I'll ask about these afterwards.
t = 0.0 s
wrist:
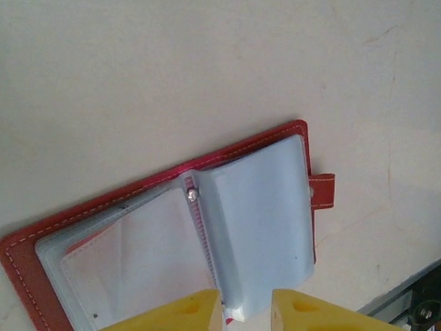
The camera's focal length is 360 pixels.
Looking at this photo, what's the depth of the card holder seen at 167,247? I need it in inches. 6.4
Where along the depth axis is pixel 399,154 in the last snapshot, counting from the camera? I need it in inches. 11.0
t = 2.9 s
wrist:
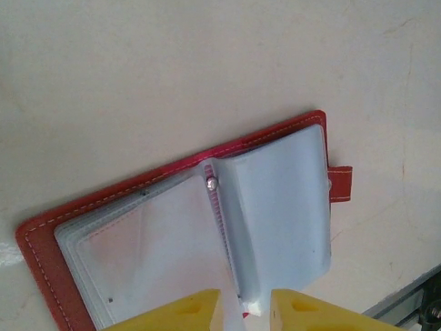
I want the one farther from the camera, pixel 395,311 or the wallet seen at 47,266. pixel 395,311
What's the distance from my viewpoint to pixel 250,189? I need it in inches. 6.7
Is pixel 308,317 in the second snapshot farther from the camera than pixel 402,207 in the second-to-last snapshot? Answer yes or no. No.
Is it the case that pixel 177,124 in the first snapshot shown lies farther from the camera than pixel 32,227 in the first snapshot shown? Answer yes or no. Yes.
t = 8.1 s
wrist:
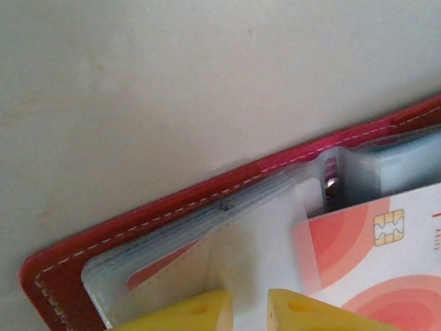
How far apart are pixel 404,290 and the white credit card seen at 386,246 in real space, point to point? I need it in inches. 0.8
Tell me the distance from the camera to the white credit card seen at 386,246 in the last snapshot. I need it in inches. 3.9
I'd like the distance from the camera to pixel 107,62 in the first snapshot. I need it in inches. 5.6
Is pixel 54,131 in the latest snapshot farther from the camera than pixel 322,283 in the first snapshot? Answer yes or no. No.
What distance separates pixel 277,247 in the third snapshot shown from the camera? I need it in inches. 3.6
